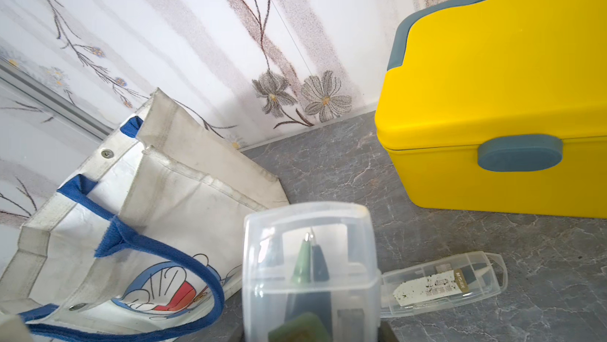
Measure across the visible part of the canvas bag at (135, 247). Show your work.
Actual span ≈ 28.8 cm
Edges: (58, 189), (221, 312)
Apparent span = √((221 - 58)² + (312 - 189)²) = 204 px
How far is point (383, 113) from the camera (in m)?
0.218
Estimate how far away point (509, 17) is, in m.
0.198
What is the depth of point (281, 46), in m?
0.415
